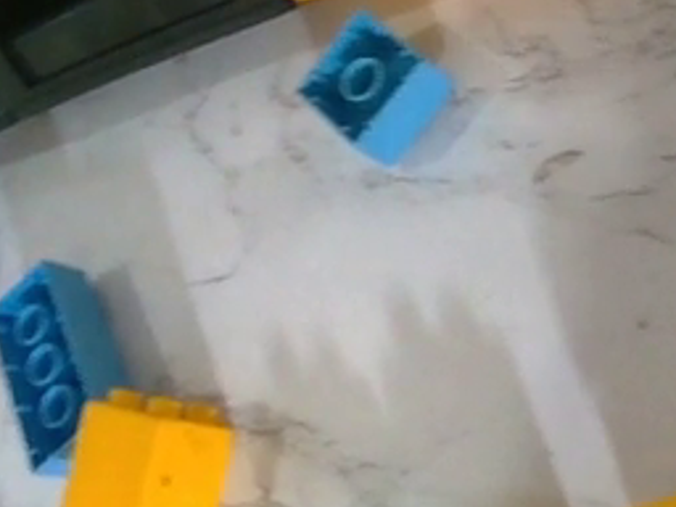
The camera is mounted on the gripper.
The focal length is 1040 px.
Reading this photo left to right like a line of text, which comes first, the small blue lego at x=378, y=91 or the blocky yellow brick at x=149, y=466?
The blocky yellow brick.
Is the right half of the image free of the blocky yellow brick at x=149, y=466?
Yes.
